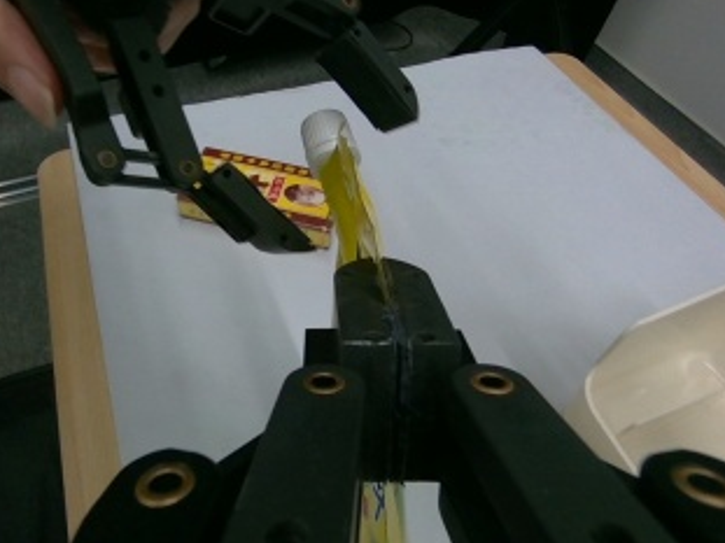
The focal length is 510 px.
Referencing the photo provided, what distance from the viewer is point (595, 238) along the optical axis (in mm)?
418

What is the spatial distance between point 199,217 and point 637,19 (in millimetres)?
1567

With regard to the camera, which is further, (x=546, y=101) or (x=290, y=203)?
(x=546, y=101)

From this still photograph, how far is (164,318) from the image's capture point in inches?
13.28

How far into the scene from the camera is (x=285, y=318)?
1.138 ft

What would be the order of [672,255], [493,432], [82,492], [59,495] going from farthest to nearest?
[672,255], [59,495], [82,492], [493,432]

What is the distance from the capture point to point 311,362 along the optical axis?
0.088m

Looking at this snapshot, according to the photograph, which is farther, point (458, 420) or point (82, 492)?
point (82, 492)

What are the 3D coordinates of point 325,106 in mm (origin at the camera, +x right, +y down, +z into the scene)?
(-37, -161, 490)

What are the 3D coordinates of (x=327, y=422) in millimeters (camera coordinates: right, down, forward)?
(-4, 19, 63)

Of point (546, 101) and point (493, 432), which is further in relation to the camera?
point (546, 101)

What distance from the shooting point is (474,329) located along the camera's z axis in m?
0.356

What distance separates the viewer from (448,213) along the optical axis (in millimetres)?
420

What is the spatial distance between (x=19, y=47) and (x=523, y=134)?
1.446ft

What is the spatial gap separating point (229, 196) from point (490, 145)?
1.211 ft

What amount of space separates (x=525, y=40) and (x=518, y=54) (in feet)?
3.422

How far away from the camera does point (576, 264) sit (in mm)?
400

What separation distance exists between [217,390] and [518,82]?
1.429 feet

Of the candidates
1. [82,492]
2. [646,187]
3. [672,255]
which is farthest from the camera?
[646,187]

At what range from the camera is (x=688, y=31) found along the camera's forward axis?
53.84 inches

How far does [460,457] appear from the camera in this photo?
0.073m

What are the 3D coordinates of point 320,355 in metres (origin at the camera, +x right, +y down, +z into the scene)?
(-0.007, 0.015, 0.089)

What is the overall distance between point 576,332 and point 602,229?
4.26 inches
